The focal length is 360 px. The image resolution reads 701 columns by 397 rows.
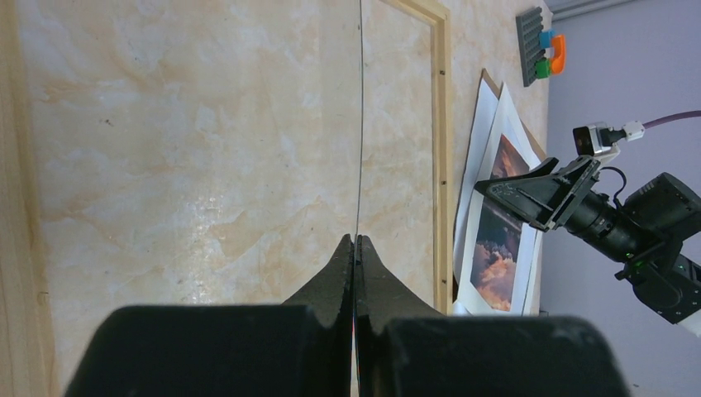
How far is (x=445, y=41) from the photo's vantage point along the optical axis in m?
0.427

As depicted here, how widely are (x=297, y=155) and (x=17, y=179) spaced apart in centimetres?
16.4

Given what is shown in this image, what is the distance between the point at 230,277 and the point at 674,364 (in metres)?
0.930

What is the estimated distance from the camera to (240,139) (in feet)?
0.807

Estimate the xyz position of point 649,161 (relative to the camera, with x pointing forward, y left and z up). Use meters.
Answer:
(0.748, -0.621, 0.078)

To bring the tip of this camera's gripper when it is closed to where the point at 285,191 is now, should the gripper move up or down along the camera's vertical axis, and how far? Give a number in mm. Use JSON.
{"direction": "up", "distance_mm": 25}

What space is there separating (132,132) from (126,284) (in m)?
0.085

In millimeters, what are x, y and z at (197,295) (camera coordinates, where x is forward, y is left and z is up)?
(228, 102, -62)

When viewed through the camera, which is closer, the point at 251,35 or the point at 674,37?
the point at 251,35

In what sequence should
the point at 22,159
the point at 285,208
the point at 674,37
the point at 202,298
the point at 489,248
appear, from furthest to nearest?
1. the point at 674,37
2. the point at 489,248
3. the point at 285,208
4. the point at 202,298
5. the point at 22,159

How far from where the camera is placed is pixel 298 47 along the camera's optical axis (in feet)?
0.913

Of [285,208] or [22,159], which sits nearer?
[22,159]

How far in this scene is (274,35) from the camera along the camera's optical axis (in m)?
0.262

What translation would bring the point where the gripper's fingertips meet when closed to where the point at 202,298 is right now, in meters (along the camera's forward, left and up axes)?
(0.081, 0.099, -0.045)

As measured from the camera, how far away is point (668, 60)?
72.6cm

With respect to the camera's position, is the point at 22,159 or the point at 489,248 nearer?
the point at 22,159

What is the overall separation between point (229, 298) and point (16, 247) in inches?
4.58

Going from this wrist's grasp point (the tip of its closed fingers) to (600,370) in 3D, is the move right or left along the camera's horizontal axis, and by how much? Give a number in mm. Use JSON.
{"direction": "right", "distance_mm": 21}

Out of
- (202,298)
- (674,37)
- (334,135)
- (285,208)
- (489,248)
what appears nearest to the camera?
(202,298)

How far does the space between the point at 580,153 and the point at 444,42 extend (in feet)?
0.754

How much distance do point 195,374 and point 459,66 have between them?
516 mm

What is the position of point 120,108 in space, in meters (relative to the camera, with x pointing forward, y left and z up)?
(0.191, 0.128, 0.049)

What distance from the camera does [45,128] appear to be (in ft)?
0.554

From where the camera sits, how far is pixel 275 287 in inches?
10.73

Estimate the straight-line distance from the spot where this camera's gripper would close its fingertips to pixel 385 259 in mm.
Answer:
232

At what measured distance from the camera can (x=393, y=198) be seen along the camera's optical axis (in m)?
0.382

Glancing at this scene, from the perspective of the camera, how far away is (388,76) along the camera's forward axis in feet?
1.202
